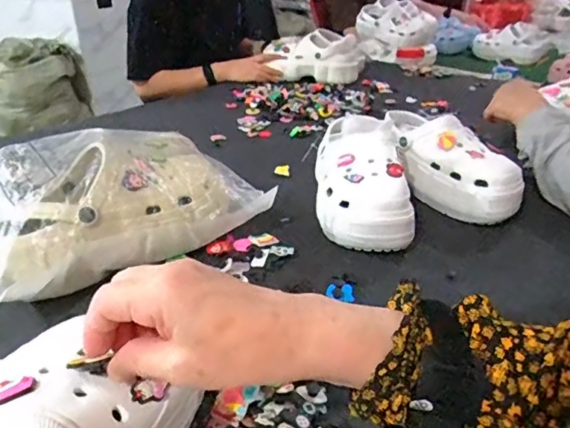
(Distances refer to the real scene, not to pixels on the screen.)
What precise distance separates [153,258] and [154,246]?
0.047 ft

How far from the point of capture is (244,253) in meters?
0.606

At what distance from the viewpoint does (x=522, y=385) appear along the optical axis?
0.868ft

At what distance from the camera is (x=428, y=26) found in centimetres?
205.9

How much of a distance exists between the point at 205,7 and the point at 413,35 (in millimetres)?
814

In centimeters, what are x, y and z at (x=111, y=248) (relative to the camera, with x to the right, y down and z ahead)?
(-18.9, 3.8, 54.6)

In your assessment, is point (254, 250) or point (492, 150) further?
point (492, 150)

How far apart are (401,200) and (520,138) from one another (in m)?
0.323

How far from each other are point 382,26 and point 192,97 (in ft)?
3.111

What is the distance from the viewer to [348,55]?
135.2cm

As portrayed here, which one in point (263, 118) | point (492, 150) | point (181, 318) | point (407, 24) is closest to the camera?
point (181, 318)

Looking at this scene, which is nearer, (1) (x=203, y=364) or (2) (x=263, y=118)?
(1) (x=203, y=364)

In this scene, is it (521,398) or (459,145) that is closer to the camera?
(521,398)

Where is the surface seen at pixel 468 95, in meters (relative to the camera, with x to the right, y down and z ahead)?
(0.509, -0.328, 1.373)

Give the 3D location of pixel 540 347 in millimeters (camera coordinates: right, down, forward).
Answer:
(143, 75, 276)

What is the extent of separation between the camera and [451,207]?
2.245 ft

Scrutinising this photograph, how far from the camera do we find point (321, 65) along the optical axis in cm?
136.2

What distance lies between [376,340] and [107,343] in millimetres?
152

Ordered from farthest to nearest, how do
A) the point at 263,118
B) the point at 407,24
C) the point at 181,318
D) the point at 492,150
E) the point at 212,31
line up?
the point at 407,24 → the point at 212,31 → the point at 263,118 → the point at 492,150 → the point at 181,318

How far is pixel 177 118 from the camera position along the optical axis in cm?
152.9

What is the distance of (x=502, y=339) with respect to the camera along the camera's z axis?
0.282 metres

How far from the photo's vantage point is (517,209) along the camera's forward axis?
0.650 m

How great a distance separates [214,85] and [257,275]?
38.52 inches
